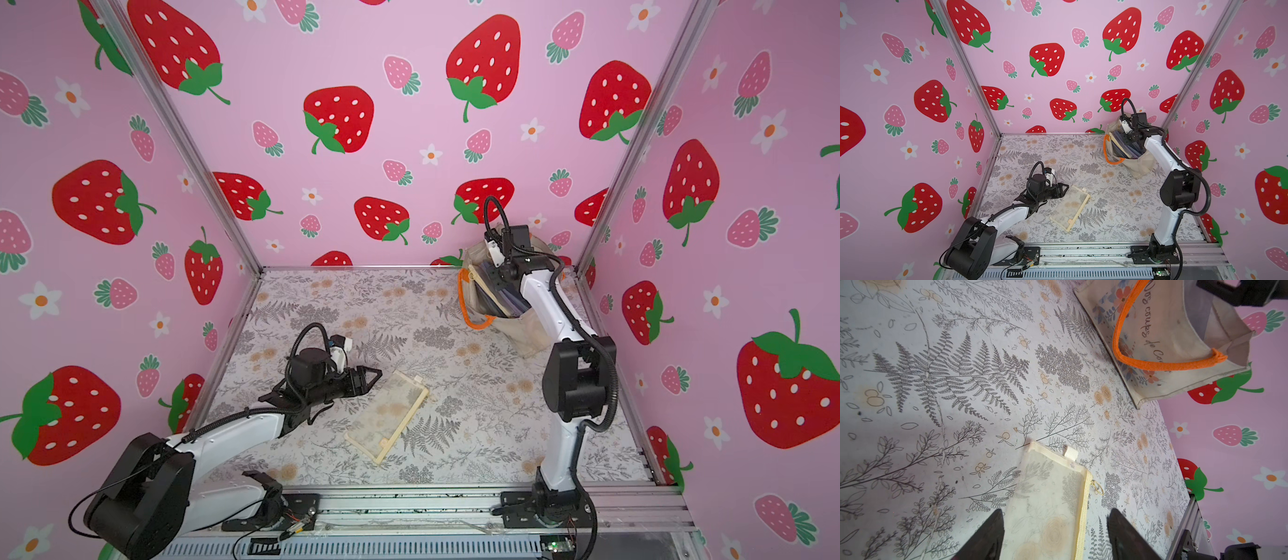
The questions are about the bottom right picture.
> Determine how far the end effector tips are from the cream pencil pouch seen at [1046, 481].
~4.1 inches.
